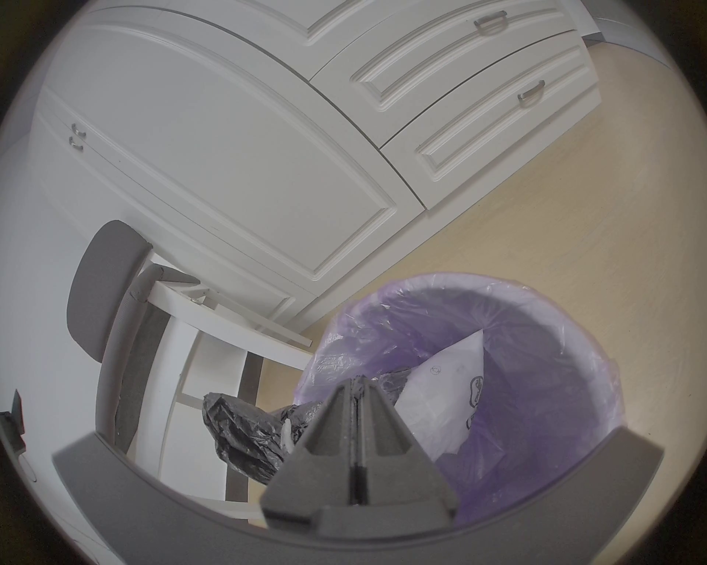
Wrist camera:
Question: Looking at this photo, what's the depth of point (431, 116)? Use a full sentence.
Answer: Looking through the camera, point (431, 116) is about 27.1 centimeters away.

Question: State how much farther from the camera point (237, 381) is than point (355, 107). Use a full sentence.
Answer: Along the optical axis, point (237, 381) is offset behind point (355, 107) by 46.7 centimeters.

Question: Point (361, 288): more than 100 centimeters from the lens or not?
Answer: no

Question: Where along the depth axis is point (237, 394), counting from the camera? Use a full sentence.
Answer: The estimated depth of point (237, 394) from the camera is 69.4 centimeters.

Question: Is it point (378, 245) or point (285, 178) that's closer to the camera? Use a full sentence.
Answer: Depth-wise, of point (378, 245) and point (285, 178), the nearer is point (285, 178).

